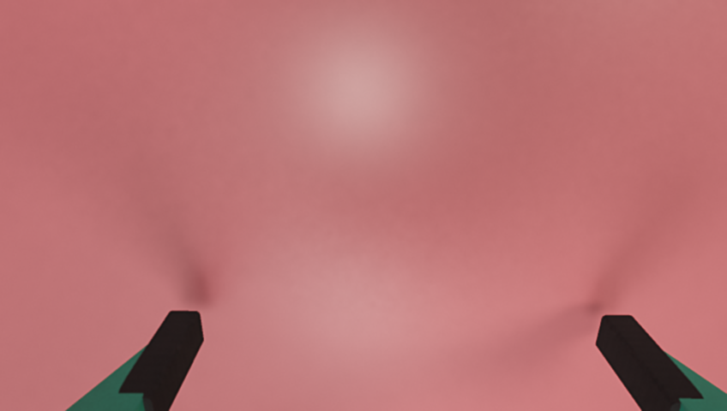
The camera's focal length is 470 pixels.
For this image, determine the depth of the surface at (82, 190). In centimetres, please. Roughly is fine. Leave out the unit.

12

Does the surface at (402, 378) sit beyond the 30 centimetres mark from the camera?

nope

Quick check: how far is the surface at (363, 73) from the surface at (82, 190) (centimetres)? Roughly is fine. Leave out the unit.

8

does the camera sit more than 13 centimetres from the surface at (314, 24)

nope

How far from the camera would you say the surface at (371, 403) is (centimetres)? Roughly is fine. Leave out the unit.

14

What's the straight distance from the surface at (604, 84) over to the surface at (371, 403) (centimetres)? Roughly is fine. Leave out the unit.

11

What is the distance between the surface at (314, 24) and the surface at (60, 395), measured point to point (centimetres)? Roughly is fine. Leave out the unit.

14

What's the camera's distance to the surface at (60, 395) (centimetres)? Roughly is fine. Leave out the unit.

14

